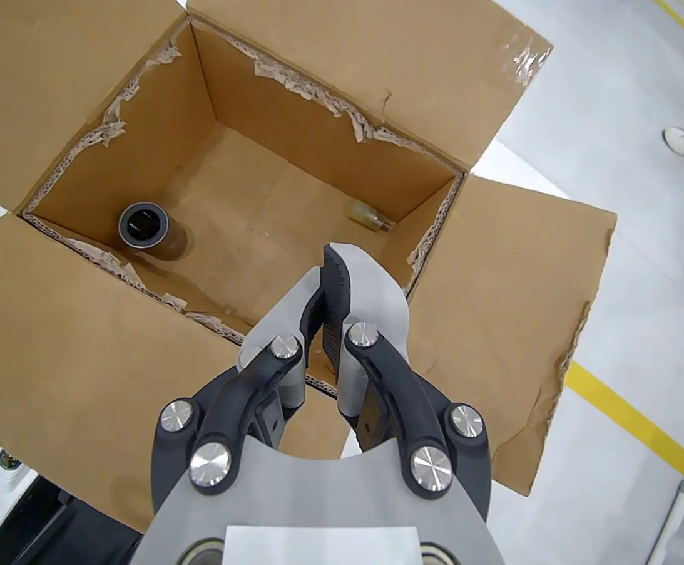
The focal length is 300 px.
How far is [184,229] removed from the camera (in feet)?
1.216

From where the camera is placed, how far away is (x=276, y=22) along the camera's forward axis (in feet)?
0.780

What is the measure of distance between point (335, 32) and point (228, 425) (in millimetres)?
293

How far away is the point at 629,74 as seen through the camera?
55.28 inches

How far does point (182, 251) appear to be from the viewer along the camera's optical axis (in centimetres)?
36.6

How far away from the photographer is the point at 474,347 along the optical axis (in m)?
0.235

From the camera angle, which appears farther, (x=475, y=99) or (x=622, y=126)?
(x=622, y=126)

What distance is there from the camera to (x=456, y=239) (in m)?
0.263

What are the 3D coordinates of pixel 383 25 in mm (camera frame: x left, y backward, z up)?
(-32, -226, 208)

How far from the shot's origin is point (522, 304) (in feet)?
0.780

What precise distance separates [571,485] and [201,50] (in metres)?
1.600

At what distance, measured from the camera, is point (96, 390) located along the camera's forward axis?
0.189 meters

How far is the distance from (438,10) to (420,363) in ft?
0.909

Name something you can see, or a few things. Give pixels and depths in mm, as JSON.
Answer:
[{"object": "box", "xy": [64, 340], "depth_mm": 189}, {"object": "glossy tape scrap", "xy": [527, 59], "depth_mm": 221}]

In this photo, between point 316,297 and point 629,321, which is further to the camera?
point 629,321

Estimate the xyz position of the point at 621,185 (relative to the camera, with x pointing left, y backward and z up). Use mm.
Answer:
(-1272, -1312, 434)

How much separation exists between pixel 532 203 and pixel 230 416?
28.4 centimetres

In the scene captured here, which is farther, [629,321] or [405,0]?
[629,321]
